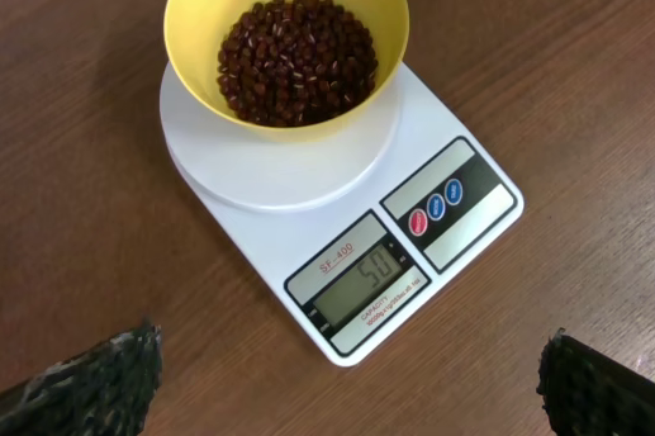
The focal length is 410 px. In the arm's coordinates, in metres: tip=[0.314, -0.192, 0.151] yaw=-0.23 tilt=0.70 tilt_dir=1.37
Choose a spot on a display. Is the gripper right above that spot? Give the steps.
Display: at (360, 284)
Where the gripper would land: (360, 330)
Offset right in the image ≈ -0.001 m
Offset up in the image ≈ 0.025 m
Image right, in the arm's axes = (cos(yaw), sin(yaw)) = (cos(-0.23), sin(-0.23)) = (0.974, -0.228)
Image up, in the arm's axes = (-sin(yaw), cos(yaw)) = (0.228, 0.974)
Move = offset right × image right + offset up × image up = -0.001 × (0.974, -0.228) + 0.025 × (0.228, 0.974) = (0.005, 0.025) m
Goal = tip + move = (0.314, -0.192) + (0.005, 0.025) = (0.319, -0.167) m
Length of the move = √(0.005² + 0.025²) = 0.025 m
Lined up (within 0.02 m)? 0.025 ≥ 0.02, so no
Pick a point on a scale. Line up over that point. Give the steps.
Scale: at (270, 184)
Where the gripper would land: (360, 330)
Offset right in the image ≈ -0.052 m
Offset up in the image ≈ 0.078 m
Image right, in the arm's axes = (cos(yaw), sin(yaw)) = (cos(-0.23), sin(-0.23)) = (0.974, -0.228)
Image up, in the arm's axes = (-sin(yaw), cos(yaw)) = (0.228, 0.974)
Move = offset right × image right + offset up × image up = -0.052 × (0.974, -0.228) + 0.078 × (0.228, 0.974) = (-0.033, 0.088) m
Goal = tip + move = (0.314, -0.192) + (-0.033, 0.088) = (0.281, -0.104) m
Length of the move = √((-0.033)² + 0.088²) = 0.094 m
Lined up before moving (within 0.02 m)? 0.094 ≥ 0.02, so no
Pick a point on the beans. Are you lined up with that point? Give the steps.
Beans: at (297, 58)
Where the gripper would land: (360, 330)
Offset right in the image ≈ -0.037 m
Offset up in the image ≈ 0.146 m
Image right, in the arm's axes = (cos(yaw), sin(yaw)) = (cos(-0.23), sin(-0.23)) = (0.974, -0.228)
Image up, in the arm's axes = (-sin(yaw), cos(yaw)) = (0.228, 0.974)
Move = offset right × image right + offset up × image up = -0.037 × (0.974, -0.228) + 0.146 × (0.228, 0.974) = (-0.003, 0.151) m
Goal = tip + move = (0.314, -0.192) + (-0.003, 0.151) = (0.311, -0.041) m
Length of the move = √((-0.003)² + 0.151²) = 0.151 m
Lined up (within 0.02 m)? 0.151 ≥ 0.02, so no
